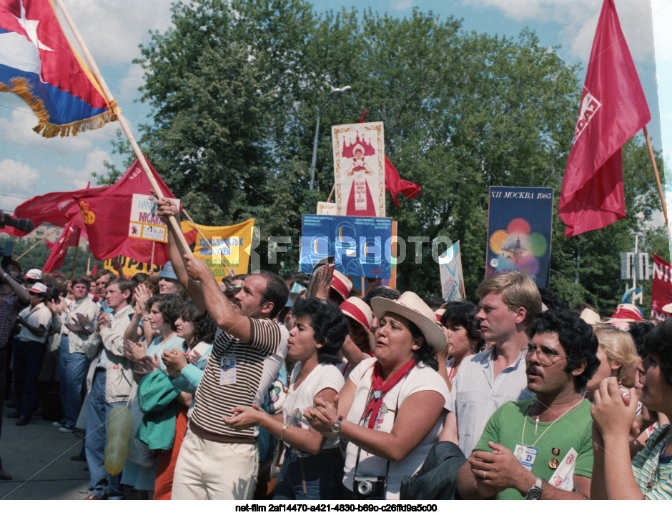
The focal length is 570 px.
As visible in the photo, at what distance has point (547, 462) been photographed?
2.23 metres

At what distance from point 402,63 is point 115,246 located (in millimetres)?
4772

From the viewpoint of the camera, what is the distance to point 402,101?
18.4 ft

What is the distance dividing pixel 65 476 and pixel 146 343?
126 cm

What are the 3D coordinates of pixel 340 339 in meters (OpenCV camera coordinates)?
(0.03, 0.47, 3.25)

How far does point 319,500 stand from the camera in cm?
285

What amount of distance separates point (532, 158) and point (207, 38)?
3.57m

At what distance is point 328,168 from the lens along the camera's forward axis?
736 cm

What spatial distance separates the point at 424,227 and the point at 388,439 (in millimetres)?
4603

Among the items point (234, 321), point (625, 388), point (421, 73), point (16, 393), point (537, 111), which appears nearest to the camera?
point (234, 321)

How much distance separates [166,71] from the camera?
5391 mm

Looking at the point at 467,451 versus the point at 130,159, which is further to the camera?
the point at 130,159

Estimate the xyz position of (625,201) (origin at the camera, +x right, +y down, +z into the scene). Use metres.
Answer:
(3.09, -0.59, 6.08)

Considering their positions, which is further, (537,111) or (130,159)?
(130,159)

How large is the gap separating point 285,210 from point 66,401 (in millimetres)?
3895

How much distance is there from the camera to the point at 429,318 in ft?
9.17

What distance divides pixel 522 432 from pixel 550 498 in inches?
11.7

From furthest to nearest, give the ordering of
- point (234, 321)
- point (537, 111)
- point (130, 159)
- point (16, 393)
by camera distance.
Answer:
1. point (16, 393)
2. point (130, 159)
3. point (537, 111)
4. point (234, 321)

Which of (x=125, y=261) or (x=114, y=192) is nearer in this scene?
(x=114, y=192)

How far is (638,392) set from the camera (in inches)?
94.2

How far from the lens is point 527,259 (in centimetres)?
526

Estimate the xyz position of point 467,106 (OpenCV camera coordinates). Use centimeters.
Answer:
(123, -141, 533)

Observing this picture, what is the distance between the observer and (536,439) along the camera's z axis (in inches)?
90.3
